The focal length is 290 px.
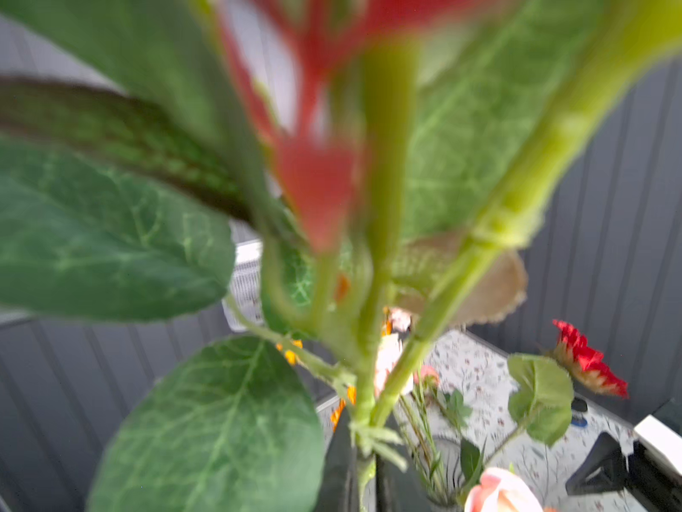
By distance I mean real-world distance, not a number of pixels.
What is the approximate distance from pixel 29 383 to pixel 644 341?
122.0 cm

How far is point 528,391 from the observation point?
34.9 cm

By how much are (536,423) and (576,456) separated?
0.404m

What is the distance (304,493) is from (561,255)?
2.906 ft

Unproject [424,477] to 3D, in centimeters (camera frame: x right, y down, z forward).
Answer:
(12.2, 29.9, 40.3)

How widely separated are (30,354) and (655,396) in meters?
1.257

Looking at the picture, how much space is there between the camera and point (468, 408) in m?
0.702

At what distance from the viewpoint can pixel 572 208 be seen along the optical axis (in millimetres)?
666

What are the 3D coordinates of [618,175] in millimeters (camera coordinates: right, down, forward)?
(605, -164, 572)

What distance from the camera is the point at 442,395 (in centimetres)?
76.8

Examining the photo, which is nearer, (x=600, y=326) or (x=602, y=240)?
(x=602, y=240)

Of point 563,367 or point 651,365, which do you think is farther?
point 651,365

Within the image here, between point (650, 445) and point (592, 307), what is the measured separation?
56.0cm

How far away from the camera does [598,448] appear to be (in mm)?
310

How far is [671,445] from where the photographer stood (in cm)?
22.9

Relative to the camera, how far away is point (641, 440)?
254 mm

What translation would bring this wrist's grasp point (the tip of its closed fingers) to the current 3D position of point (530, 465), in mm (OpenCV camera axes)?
(397, 369, 485)

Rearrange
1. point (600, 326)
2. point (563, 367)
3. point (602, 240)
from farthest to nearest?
point (600, 326) > point (602, 240) > point (563, 367)

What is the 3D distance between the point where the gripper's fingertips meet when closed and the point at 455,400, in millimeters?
774

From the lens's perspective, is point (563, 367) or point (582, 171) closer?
point (563, 367)

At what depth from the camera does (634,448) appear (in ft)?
0.978

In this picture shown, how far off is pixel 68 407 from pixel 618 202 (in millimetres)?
1161

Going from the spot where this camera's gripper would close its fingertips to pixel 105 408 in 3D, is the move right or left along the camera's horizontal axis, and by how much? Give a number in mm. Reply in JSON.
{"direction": "left", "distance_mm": 453}

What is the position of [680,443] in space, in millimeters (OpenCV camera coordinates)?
(298, 154, 225)

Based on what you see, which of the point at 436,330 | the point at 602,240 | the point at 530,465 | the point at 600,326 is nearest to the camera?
the point at 436,330

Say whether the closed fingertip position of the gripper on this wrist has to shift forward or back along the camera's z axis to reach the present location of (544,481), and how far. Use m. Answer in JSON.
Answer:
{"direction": "forward", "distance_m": 0.454}

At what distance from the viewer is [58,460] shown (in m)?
0.567
